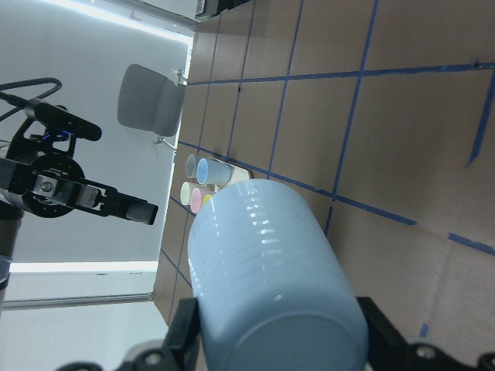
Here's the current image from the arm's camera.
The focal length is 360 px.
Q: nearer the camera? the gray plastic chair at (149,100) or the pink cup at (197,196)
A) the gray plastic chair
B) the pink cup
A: B) the pink cup
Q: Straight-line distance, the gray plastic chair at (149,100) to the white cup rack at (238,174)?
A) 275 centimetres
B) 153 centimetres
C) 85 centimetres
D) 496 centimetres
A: B) 153 centimetres
